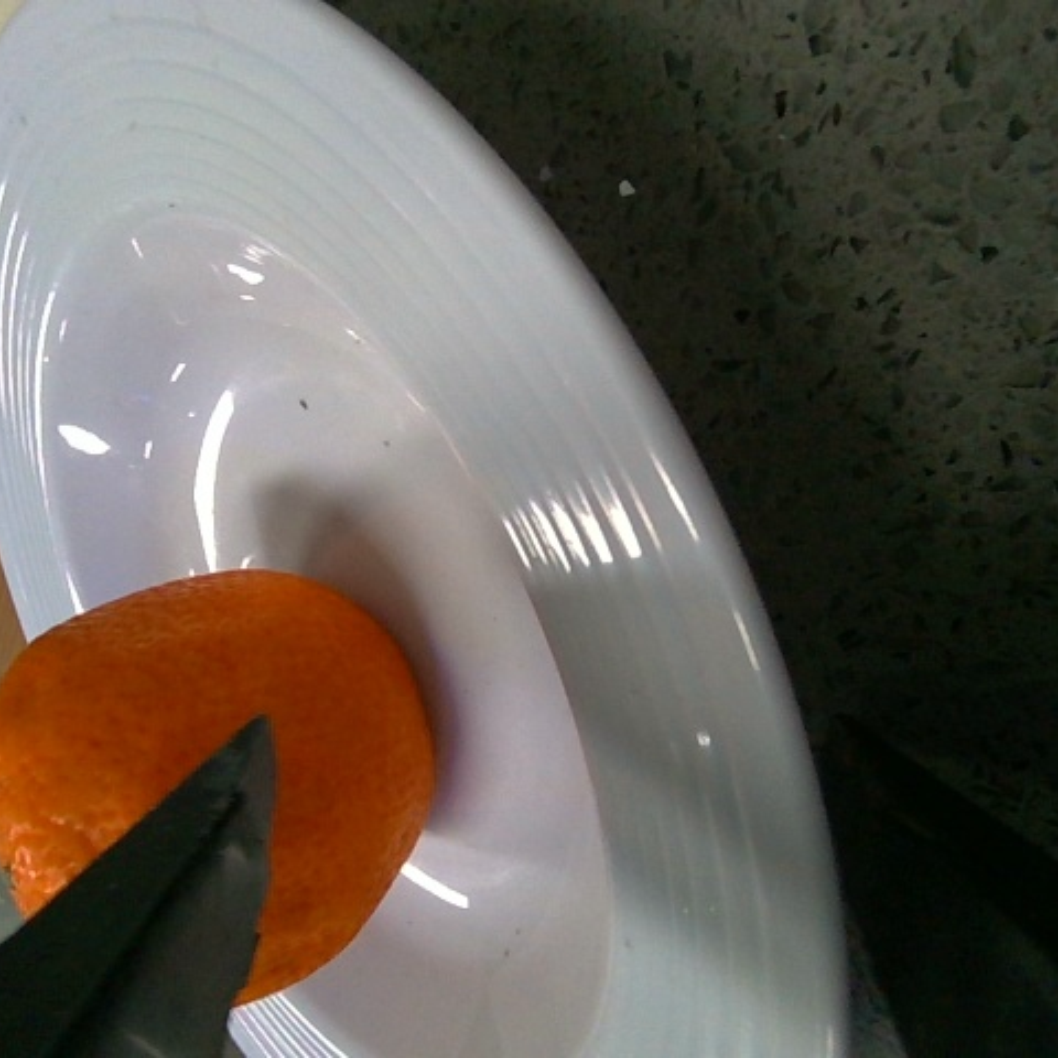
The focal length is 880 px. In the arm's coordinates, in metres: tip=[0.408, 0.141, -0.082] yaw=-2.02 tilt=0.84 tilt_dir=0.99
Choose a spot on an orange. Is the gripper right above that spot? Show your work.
Orange: at (197, 706)
Going straight down, the gripper lands at: (664, 656)
Offset right in the picture ≈ -0.048 m
Offset up in the picture ≈ -0.012 m
Picture right, in the arm's axes = (cos(yaw), sin(yaw)) = (cos(-2.02), sin(-2.02)) = (-0.434, -0.901)
Picture up, in the arm's axes = (-sin(yaw), cos(yaw)) = (0.901, -0.434)
Move = offset right × picture right + offset up × picture up = -0.048 × (-0.434, -0.901) + (-0.012) × (0.901, -0.434) = (0.010, 0.048) m
Target = tip + move = (0.408, 0.141) + (0.010, 0.048) = (0.418, 0.189) m
Distance to move = √(0.010² + 0.048²) = 0.049 m
Lined up (within 0.02 m)? 0.049 ≥ 0.02, so no
